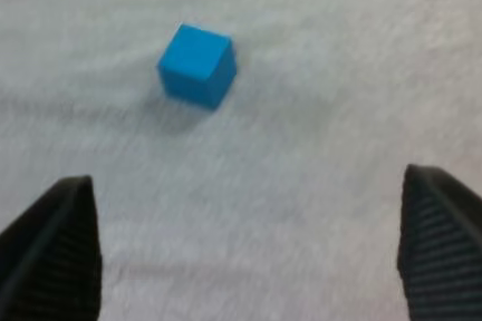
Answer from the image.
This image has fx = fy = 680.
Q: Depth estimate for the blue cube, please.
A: around 17.9in
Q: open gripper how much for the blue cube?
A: around 2.1in
